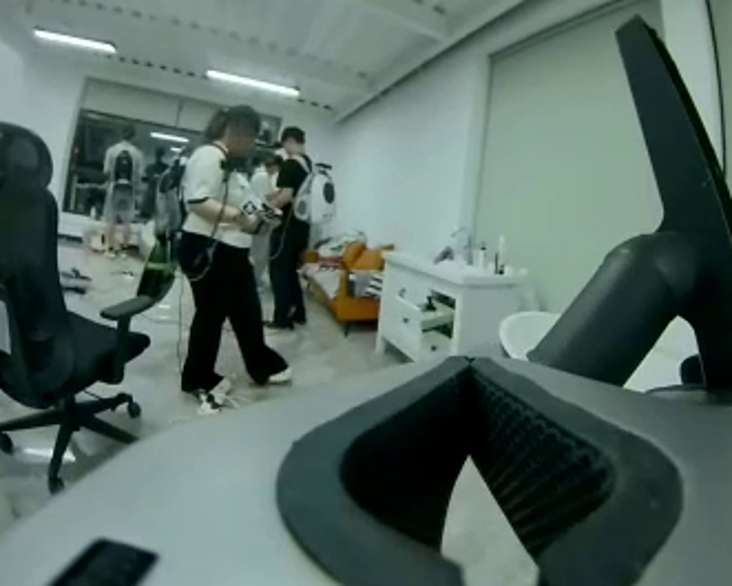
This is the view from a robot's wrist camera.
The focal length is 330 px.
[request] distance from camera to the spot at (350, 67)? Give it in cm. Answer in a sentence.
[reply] The distance between the lens and the spot at (350, 67) is 371 cm.
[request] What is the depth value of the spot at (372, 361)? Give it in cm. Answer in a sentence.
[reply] The distance from the camera to the spot at (372, 361) comes out to 246 cm.
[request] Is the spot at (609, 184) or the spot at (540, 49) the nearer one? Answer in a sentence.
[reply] Of the spot at (609, 184) and the spot at (540, 49), nearest the camera position is the spot at (609, 184).
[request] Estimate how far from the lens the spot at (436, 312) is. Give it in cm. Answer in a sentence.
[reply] The range from the camera to the spot at (436, 312) is 184 cm.
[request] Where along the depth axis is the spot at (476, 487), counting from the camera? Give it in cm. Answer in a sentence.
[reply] From the viewpoint of this photo, the spot at (476, 487) is 129 cm away.
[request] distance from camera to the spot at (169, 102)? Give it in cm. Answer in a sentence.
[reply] In this image, the depth of the spot at (169, 102) is roughly 448 cm.
